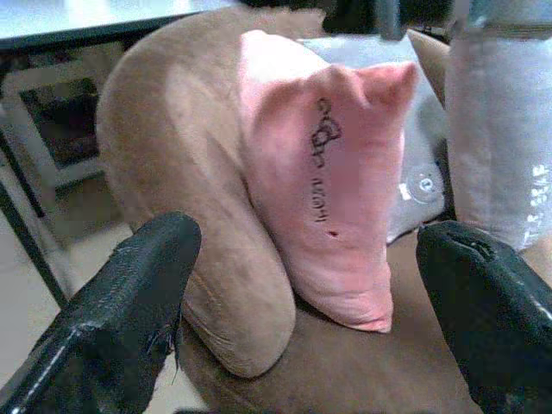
What's the depth to the point at (516, 71) (inches)? Tell me briefly.
Answer:
Depth: 17.6 inches.
I'd like to know which is nearer the camera: the point at (222, 178) or the point at (461, 268). Answer in a sentence.
Answer:
The point at (461, 268) is closer.
Depth comparison between the point at (474, 323) and the point at (210, 325): which is farther? Tell me briefly.
Answer:
The point at (210, 325), I'd say.
Compute the norm of the vector from the point at (516, 71) to the point at (327, 148). (in inches) Answer in a sentence.
Answer:
It comes to 11.9 inches.
between the point at (185, 227) and the point at (327, 148) which is further from camera
Tell me briefly.
Answer:
Probably the point at (327, 148).
How much distance lies between the point at (474, 323) and the point at (210, 325), point to point (inches)? Tell me briefly.
Answer:
About 13.4 inches.
